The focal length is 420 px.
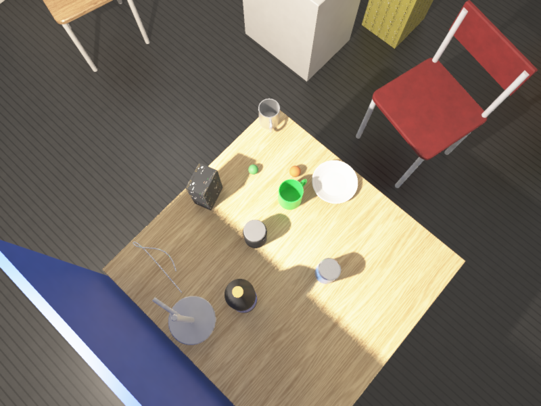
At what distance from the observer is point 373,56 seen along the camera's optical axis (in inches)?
106.77

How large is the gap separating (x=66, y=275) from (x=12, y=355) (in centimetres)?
145.3

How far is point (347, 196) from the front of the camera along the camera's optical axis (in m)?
1.514

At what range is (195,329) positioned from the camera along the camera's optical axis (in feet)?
4.534

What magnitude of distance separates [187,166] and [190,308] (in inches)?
49.14

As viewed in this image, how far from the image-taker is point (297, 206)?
151.6 cm

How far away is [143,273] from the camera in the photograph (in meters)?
1.449

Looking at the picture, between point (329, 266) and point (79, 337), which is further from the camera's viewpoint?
point (329, 266)

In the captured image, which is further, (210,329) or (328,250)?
(328,250)

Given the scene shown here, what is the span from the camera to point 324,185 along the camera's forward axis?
154.0 cm

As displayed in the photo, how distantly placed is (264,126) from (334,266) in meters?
0.599

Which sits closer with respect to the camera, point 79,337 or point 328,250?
point 79,337

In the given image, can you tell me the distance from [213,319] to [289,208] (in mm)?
462

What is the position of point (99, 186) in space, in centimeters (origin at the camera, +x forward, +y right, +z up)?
(244.9, -99.8, 9.7)

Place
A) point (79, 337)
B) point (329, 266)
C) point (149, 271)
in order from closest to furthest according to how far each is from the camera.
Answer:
point (79, 337), point (329, 266), point (149, 271)

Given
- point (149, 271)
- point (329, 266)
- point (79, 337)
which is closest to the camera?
point (79, 337)

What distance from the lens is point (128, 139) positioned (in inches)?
99.83

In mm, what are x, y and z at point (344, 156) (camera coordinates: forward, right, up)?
(2508, 443, 277)

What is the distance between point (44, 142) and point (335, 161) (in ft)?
6.211

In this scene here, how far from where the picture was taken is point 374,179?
8.092 feet

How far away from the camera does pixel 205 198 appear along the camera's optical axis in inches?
54.34

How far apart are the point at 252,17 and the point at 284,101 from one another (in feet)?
1.744

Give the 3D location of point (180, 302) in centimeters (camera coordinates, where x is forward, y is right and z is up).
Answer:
(140.8, -30.3, -33.3)
